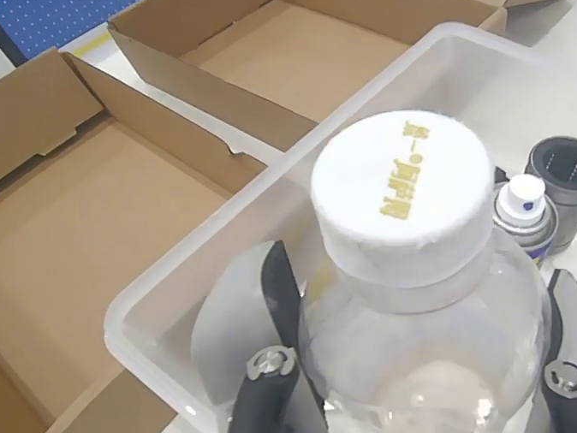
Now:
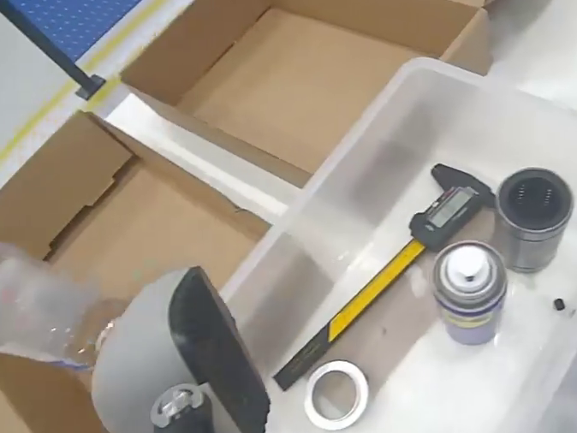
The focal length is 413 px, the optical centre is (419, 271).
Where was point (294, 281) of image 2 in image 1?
[294, 233]
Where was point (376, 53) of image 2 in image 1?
[382, 47]
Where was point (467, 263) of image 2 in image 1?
[526, 188]
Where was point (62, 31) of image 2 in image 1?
[26, 32]
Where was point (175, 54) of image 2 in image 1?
[170, 17]
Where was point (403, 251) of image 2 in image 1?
hidden
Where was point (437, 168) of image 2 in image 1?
hidden
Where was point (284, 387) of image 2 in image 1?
hidden
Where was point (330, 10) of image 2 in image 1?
[339, 4]
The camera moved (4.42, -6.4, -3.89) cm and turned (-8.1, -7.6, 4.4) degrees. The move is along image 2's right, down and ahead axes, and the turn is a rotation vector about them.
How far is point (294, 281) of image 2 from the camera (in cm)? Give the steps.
Match in image 1: (294, 233)
Lens distortion: small
Without the rotation = (294, 233) rotated by (8.1, 7.6, -4.4) degrees = (345, 183)
Disparity in y = 183 - 281 = -98 px
Pixels from centre = 183 - 271 = -88 px
Depth = (focal length * move down - pixels from centre * move ahead) / disparity = (413 * (-6.4) - (-88) * (-3.89)) / (-98) = (-2643.2 - 342.32) / (-98) = -2985.52 / (-98) = 30.5 cm
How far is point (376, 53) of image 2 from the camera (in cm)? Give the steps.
Match in image 1: (382, 47)
Lens distortion: small
Without the rotation = (382, 47) rotated by (8.1, 7.6, -4.4) degrees = (415, -32)
Disparity in y = -32 - 53 = -85 px
Pixels from centre = -32 - 271 = -303 px
Depth = (focal length * move down - pixels from centre * move ahead) / disparity = (413 * (-6.4) - (-303) * (-3.89)) / (-85) = (-2643.2 - 1178.67) / (-85) = -3821.87 / (-85) = 45.0 cm
